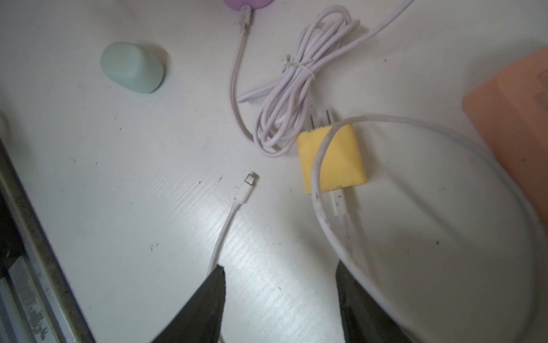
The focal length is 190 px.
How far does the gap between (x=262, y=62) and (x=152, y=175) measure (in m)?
0.147

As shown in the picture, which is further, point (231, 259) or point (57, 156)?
point (57, 156)

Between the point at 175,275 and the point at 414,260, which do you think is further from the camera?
the point at 175,275

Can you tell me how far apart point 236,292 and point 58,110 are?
0.933 feet

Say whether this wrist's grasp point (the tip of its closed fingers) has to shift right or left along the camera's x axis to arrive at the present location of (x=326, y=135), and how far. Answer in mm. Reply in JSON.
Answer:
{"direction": "right", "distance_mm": 32}

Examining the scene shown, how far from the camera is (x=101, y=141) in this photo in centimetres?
20.6

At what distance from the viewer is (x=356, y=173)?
0.422 feet

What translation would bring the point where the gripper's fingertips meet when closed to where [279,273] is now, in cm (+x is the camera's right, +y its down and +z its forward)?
(0.0, 2.7, 5.5)

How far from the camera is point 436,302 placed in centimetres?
12.8

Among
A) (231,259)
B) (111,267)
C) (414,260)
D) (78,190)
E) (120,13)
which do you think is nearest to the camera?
(414,260)

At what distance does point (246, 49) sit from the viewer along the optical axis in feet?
0.606

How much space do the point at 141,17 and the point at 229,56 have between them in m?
0.129

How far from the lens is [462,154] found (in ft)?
0.444

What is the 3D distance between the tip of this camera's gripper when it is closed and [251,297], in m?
0.076

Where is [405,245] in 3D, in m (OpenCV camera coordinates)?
(0.089, 0.051, 0.136)

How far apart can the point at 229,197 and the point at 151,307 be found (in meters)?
0.113

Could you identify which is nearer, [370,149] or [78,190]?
[370,149]

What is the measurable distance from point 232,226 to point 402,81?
17.5cm

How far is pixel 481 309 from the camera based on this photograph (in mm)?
122

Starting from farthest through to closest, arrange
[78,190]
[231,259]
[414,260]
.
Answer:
[78,190]
[231,259]
[414,260]

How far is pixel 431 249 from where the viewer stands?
0.132m

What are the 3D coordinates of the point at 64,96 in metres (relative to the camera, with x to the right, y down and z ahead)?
(-0.255, -0.079, 0.228)

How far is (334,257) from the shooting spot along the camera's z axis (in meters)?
0.144

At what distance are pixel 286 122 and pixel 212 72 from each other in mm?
104

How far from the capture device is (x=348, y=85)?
159 mm

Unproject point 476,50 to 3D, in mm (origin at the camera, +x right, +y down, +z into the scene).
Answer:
(147, -81, 142)

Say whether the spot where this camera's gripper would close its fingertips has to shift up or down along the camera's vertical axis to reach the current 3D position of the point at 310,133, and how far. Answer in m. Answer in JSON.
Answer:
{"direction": "up", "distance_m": 0.074}
